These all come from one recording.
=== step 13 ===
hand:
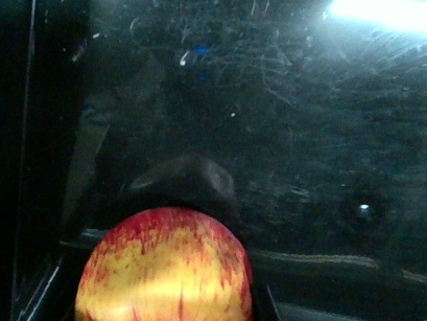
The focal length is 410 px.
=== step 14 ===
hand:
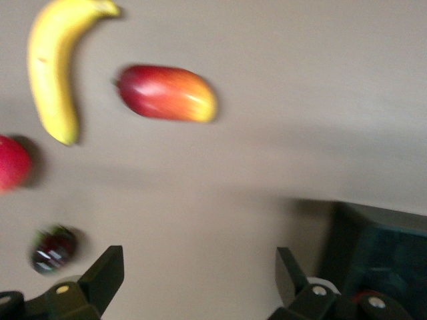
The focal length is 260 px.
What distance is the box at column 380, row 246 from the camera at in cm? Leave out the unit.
36.8
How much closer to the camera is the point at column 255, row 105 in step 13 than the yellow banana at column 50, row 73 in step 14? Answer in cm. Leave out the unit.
15.3
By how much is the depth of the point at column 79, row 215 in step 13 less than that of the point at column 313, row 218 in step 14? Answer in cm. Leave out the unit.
19.1
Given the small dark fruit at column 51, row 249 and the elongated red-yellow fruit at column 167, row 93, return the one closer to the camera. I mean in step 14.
elongated red-yellow fruit
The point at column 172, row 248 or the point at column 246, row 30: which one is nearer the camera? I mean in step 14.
point at column 246, row 30
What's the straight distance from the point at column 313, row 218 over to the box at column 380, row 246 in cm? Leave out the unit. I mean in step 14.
10.6
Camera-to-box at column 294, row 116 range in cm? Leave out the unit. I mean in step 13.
16.2
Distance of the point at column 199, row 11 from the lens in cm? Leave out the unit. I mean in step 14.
32.2
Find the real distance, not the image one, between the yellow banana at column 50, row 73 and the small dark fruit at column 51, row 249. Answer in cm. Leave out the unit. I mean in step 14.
23.3
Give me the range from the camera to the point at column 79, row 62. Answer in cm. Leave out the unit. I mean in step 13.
15.5
